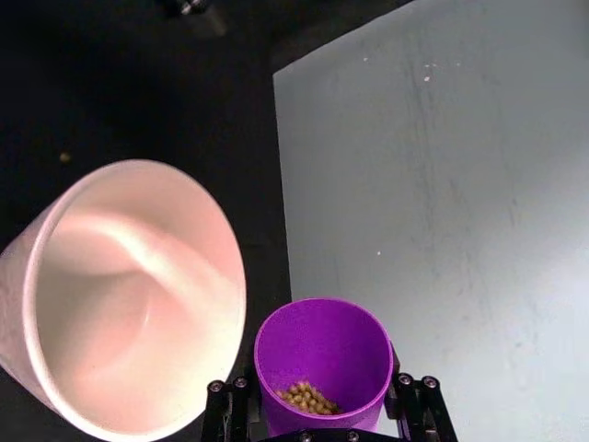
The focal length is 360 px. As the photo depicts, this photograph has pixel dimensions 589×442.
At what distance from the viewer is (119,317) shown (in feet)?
0.756

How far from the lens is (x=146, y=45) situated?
30.8 cm

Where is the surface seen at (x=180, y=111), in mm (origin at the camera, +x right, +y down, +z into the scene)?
(-104, -101, 333)

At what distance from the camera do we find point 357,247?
2.407 ft

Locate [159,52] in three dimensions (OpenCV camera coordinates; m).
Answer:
(-0.120, -0.150, 0.321)

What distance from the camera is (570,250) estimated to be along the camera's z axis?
22.64 inches

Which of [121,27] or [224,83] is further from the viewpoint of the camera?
[224,83]

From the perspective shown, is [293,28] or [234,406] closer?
[234,406]

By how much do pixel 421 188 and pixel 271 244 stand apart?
38.5 cm

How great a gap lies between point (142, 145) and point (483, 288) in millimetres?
589

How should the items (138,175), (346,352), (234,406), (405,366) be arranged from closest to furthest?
(234,406)
(346,352)
(138,175)
(405,366)

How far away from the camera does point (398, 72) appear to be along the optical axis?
28.99 inches

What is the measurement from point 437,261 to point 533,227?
16.3cm

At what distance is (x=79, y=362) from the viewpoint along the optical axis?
0.671ft

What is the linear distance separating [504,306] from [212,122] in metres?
0.555

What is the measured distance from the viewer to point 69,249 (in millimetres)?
204

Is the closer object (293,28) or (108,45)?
(108,45)

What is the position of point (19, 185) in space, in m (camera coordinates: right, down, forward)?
(-0.154, -0.020, 0.201)

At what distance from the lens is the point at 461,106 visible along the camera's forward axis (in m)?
0.674

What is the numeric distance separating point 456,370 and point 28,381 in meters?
0.654

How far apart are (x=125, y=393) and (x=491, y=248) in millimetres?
613

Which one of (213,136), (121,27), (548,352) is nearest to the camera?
(121,27)

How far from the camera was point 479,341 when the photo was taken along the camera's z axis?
2.025 ft
